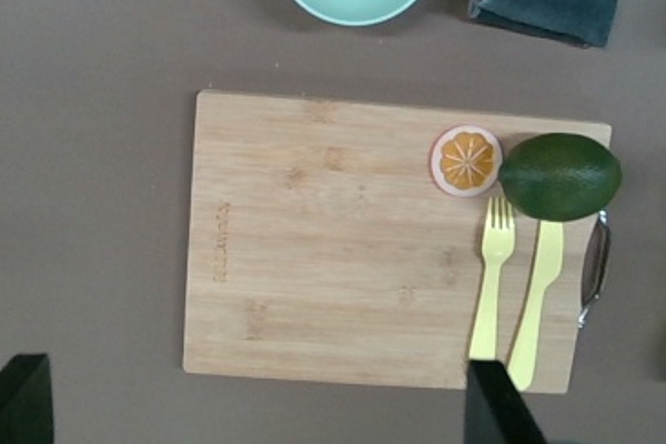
The distance separating the cutting board located at (344,246) from the fingertips is 16 inches.
